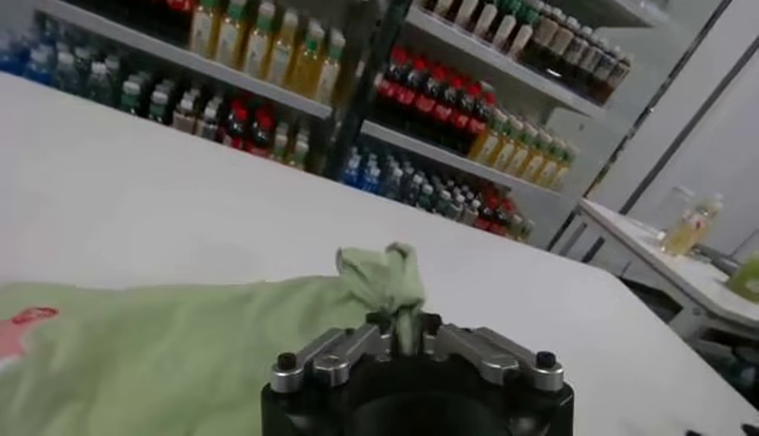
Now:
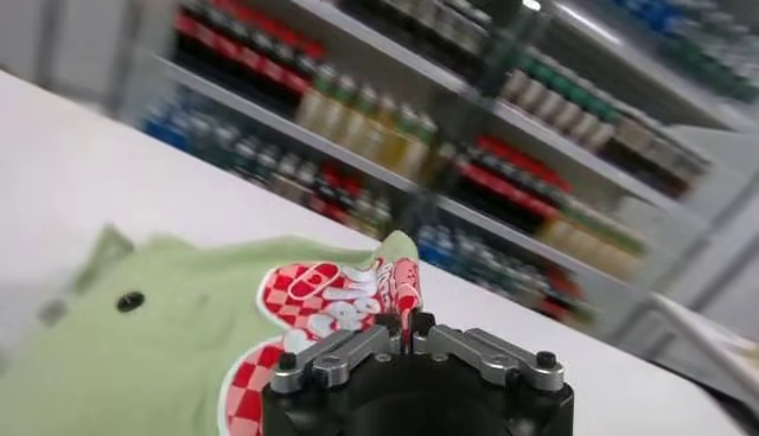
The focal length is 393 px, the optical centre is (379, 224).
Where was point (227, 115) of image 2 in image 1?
[103, 47]
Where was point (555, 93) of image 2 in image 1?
out of view
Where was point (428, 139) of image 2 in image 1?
[341, 57]
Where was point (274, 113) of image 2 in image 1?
[160, 39]
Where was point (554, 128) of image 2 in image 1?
[474, 35]
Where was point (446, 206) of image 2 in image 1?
[371, 132]
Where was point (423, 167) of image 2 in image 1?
[339, 90]
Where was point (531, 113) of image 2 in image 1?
[449, 19]
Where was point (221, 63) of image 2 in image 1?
out of view
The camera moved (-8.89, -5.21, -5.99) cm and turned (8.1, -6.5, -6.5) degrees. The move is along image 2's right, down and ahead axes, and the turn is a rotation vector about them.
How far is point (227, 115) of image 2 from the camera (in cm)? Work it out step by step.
Same point in image 1: (103, 47)
Lens distortion: small
Without the rotation = (103, 47) rotated by (-8.1, 6.5, 6.5) degrees = (193, 95)
Disparity in x = 193 - 227 = -34 px
Pixels from centre = 193 - 379 = -186 px
Depth = (focal length * move right - pixels from centre * move ahead) / disparity = (393 * (-8.89) - (-186) * (-5.99)) / (-34) = (-3493.77 - 1114.14) / (-34) = -4607.91 / (-34) = 135.5 cm
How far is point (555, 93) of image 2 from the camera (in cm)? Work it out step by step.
Same point in image 1: out of view, so can't triangulate
Depth by eye: about 126.8 cm
